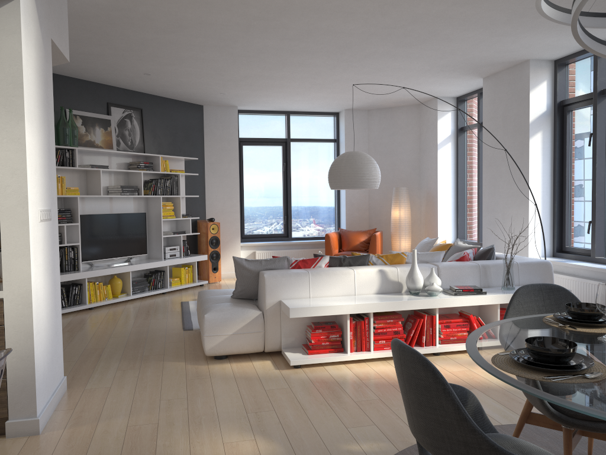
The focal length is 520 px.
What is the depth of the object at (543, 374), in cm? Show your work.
Edges: (492, 363), (605, 375)
Real size ≈ 38.3 cm
Apparent size = √((605 - 492)² + (375 - 363)²) = 114 px
Distance = focal length × real size / apparent size = 520 × 38.3 / 114 = 174.7 cm
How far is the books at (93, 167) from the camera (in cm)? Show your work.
Edges: (78, 165), (108, 167)
Real size ≈ 40.3 cm
Apparent size = √((108 - 78)² + (167 - 165)²) = 30 px
Distance = focal length × real size / apparent size = 520 × 40.3 / 30 = 698.5 cm
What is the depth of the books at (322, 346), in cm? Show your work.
Edges: (308, 346), (342, 347)
Real size ≈ 29.0 cm
Apparent size = √((342 - 308)² + (347 - 346)²) = 34 px
Distance = focal length × real size / apparent size = 520 × 29.0 / 34 = 443.5 cm
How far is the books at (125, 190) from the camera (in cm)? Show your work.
Edges: (107, 190), (138, 190)
Real size ≈ 44.0 cm
Apparent size = 138 - 107 = 31 px
Distance = focal length × real size / apparent size = 520 × 44.0 / 31 = 738.1 cm
